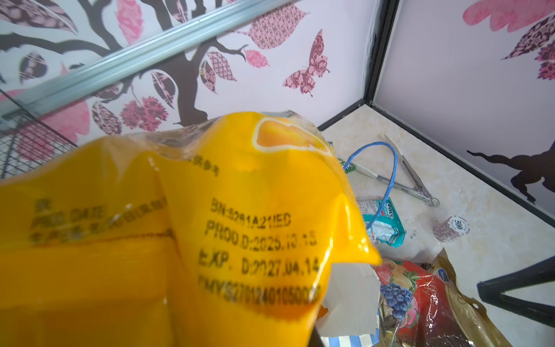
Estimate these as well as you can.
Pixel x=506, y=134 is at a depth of 20.4 inches.
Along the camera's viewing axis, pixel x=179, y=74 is 16.2 inches out.
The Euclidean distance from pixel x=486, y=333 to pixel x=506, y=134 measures 18.9 inches.
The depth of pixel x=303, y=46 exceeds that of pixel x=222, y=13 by 6.8 inches.
